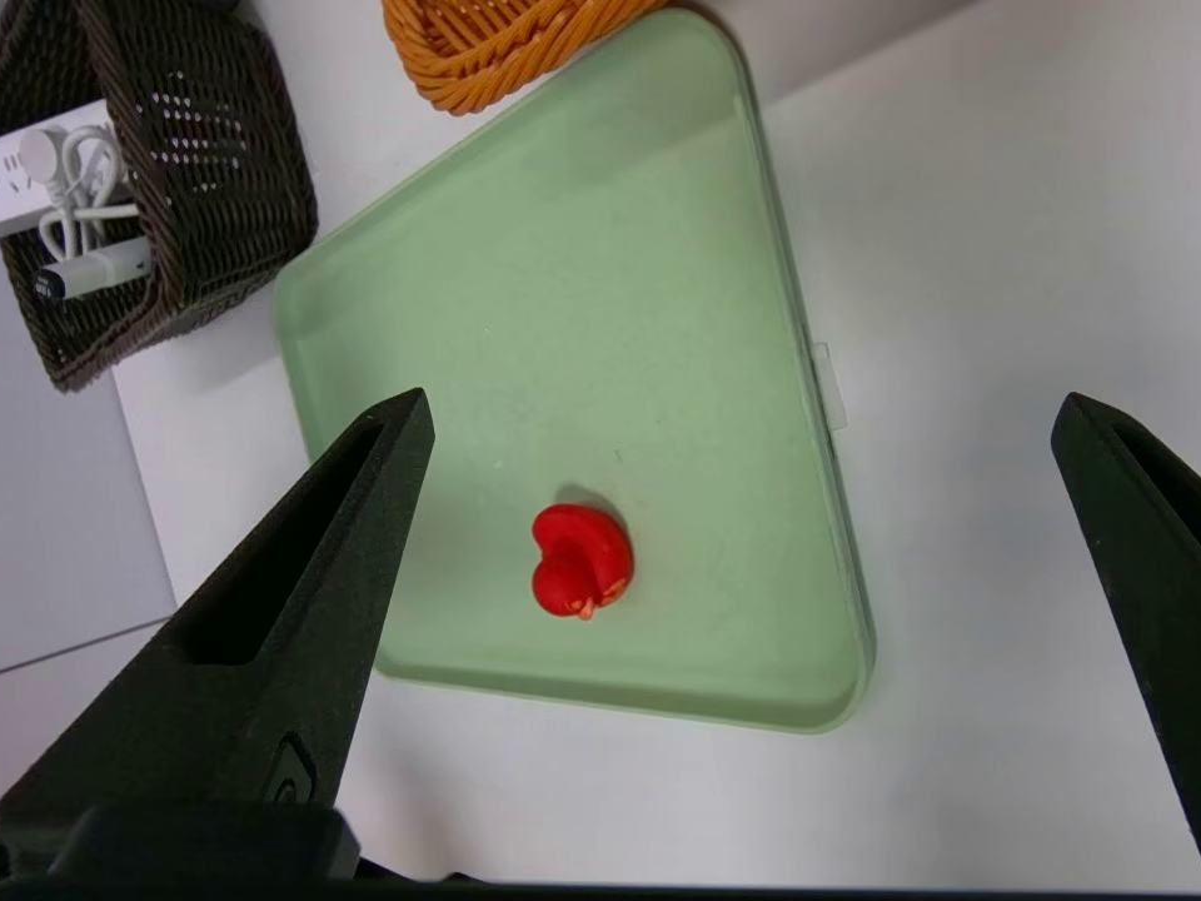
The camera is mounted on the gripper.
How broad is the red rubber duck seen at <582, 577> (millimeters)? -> Probably around 39 mm.
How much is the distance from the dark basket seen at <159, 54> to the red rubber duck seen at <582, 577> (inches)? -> Around 13.7 in, point to point.
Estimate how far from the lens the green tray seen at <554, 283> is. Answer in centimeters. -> Close to 35.8 cm.
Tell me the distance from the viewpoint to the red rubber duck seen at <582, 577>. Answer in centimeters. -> About 34.1 cm from the camera.
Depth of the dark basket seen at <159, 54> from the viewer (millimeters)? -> Somewhere near 411 mm.
